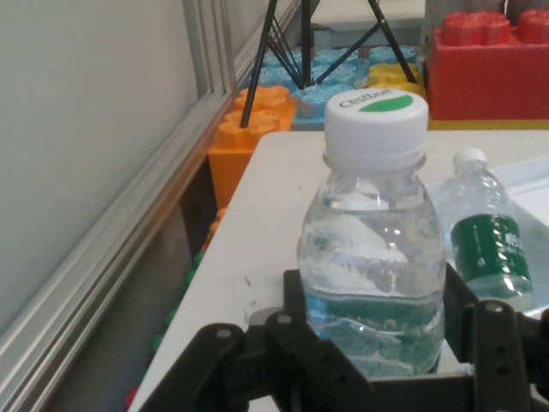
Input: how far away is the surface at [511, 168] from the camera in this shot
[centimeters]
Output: I'd estimate 55.8 cm.
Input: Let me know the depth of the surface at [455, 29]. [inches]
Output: Estimated at 39.3 in.
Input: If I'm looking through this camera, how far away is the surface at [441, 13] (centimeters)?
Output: 110.6 cm or so.
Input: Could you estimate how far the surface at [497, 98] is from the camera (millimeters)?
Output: Somewhere near 1035 mm.
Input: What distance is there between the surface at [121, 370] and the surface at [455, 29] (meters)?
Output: 0.863 m or so.
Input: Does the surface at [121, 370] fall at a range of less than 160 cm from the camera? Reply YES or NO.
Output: YES.
